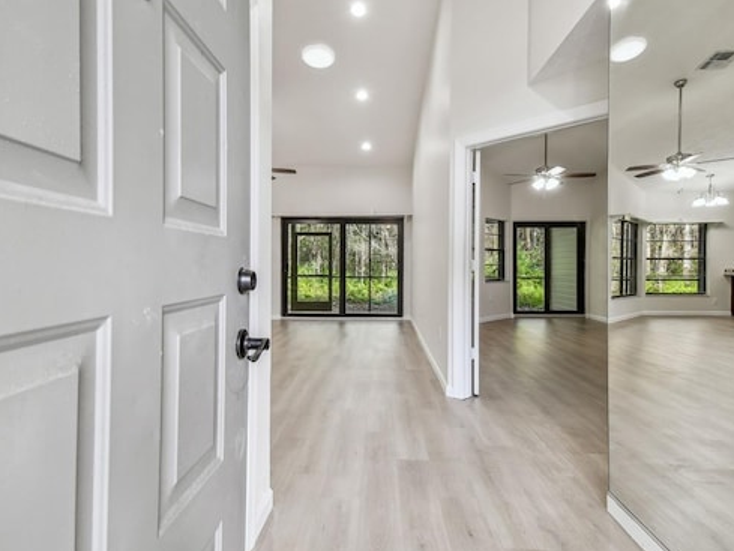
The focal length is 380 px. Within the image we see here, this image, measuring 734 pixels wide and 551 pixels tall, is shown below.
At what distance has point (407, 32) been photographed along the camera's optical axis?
423cm

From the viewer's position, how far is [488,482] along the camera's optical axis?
6.42 ft

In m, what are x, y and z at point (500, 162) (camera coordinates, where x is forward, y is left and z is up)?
(6.95, -2.50, 2.11)

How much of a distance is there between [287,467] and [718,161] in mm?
2503

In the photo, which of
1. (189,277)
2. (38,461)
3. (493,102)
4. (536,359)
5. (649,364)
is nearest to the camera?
(38,461)

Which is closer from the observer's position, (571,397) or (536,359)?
(571,397)

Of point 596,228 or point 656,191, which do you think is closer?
point 656,191

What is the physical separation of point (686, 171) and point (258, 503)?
2.45m

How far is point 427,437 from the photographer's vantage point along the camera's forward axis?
2.45m

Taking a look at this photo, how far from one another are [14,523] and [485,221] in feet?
25.8

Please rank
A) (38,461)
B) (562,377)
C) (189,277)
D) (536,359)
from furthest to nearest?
(536,359) → (562,377) → (189,277) → (38,461)

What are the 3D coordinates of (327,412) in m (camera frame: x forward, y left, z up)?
(2.85, 0.29, -1.02)

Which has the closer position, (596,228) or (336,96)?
(336,96)

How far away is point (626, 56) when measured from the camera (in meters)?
1.72

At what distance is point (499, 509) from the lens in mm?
1742

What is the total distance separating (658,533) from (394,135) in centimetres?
609

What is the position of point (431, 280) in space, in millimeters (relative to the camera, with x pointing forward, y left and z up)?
(4505, -780, -47)

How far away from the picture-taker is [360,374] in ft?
12.7

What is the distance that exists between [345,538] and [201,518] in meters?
1.07

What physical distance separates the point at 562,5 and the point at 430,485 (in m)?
2.81

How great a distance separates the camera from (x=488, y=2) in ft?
9.62

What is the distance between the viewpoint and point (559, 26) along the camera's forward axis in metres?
2.22

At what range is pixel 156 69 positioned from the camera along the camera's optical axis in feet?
1.86
